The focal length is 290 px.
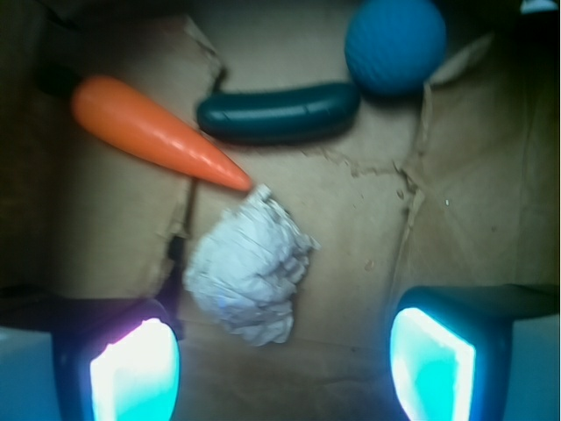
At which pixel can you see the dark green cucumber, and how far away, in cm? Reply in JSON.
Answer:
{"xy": [279, 110], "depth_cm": 12.2}

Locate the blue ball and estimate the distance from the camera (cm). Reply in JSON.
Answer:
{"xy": [394, 44], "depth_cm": 10.5}

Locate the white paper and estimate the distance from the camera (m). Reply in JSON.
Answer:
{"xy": [249, 268], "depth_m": 0.097}

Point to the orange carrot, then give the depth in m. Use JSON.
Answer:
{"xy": [154, 132], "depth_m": 0.126}

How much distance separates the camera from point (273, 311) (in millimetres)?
110

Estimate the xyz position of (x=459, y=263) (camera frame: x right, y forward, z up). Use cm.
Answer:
(8.7, 12.6, -2.2)

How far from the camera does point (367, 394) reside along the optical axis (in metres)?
0.132

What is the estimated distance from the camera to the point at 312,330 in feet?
0.449

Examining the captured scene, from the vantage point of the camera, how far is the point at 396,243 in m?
0.133

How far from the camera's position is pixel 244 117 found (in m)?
0.124

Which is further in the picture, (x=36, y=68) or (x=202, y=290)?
(x=36, y=68)

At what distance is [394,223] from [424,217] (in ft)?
0.043

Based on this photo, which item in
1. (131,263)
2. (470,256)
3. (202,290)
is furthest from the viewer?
(131,263)

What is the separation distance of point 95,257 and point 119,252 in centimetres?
1.5

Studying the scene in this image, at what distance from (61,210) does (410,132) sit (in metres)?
0.187

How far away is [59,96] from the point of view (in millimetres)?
147

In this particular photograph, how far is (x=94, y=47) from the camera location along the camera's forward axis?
0.152 meters

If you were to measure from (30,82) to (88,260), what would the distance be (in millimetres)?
100

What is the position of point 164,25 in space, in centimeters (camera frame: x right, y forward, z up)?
(-5.3, 14.3, 9.8)

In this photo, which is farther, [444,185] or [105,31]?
[105,31]

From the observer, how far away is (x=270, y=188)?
0.142m
